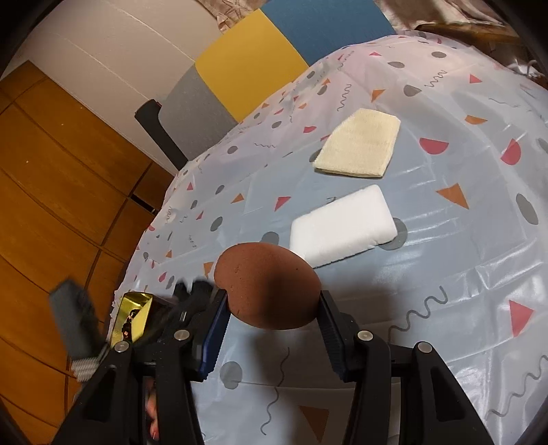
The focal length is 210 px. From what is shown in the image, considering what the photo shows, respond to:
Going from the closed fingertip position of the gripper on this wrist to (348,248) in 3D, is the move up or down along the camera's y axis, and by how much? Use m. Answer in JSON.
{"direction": "up", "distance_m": 0.029}

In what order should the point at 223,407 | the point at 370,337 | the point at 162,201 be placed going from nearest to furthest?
the point at 370,337 → the point at 223,407 → the point at 162,201

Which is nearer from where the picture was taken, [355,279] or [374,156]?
[355,279]

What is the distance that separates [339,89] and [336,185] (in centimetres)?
24.9

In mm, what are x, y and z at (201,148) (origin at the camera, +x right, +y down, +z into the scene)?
(-340, -438, 922)

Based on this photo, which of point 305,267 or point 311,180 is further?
point 311,180

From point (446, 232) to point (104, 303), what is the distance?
4.343 ft

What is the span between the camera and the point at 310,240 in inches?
7.36

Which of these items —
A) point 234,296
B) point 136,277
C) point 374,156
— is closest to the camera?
point 234,296

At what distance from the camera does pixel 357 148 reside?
0.699ft

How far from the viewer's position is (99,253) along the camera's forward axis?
0.898m

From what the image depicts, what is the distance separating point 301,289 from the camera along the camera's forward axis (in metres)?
0.105

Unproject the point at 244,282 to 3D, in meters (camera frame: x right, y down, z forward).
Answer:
(-0.014, 0.022, 0.104)

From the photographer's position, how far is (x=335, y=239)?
0.561 feet

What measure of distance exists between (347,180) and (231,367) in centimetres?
23.4

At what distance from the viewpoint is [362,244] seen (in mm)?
157

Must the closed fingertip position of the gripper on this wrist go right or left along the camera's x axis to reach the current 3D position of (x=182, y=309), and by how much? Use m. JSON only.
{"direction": "left", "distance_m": 0.087}

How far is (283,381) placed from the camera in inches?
5.79

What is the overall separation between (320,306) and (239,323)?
13.1 centimetres

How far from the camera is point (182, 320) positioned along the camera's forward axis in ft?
0.561

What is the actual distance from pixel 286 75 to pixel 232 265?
2.550ft

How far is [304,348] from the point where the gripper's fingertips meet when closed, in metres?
0.064

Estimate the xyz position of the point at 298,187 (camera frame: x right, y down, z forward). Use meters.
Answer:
(0.034, -0.066, 0.266)

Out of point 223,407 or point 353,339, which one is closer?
point 353,339

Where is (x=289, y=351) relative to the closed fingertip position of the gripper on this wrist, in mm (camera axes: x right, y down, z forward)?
(14, 58, 31)

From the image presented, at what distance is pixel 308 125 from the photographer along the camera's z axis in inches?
14.64

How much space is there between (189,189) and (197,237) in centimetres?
25.8
